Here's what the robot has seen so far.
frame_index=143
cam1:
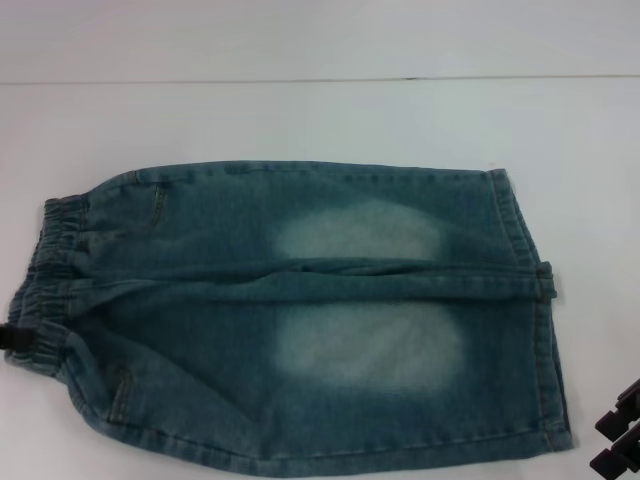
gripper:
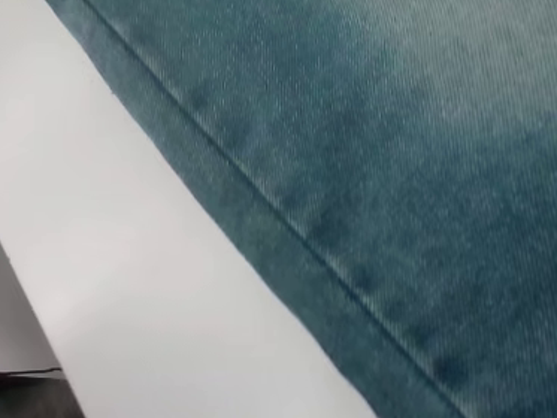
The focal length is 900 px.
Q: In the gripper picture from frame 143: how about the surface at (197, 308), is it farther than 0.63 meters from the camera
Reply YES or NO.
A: NO
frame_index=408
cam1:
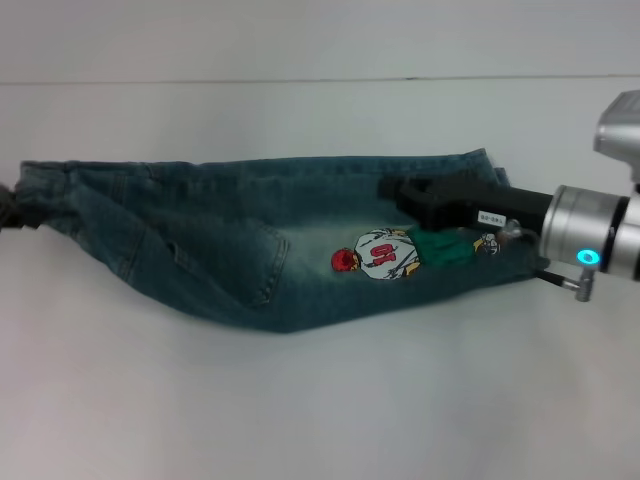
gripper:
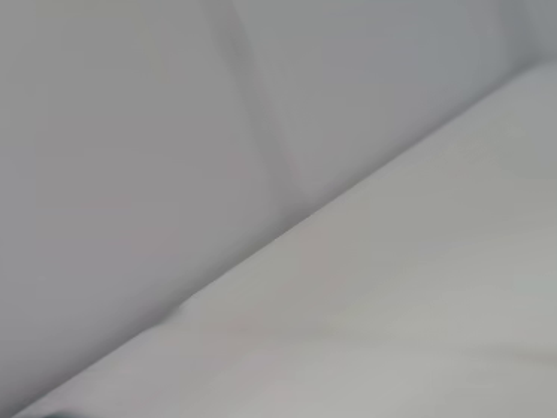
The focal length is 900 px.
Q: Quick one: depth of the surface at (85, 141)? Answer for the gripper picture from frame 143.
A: about 0.332 meters
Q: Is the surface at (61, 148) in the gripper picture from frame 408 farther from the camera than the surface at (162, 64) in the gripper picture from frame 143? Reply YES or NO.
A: YES
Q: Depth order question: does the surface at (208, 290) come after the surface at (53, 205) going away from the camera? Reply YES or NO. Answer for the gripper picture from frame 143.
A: NO
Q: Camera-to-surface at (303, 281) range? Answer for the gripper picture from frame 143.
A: about 0.263 meters
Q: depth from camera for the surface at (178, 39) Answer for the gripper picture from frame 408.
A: about 0.833 meters
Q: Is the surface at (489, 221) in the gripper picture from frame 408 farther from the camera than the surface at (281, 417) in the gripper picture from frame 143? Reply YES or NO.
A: YES
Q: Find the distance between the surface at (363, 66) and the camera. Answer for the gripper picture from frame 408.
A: about 0.957 meters
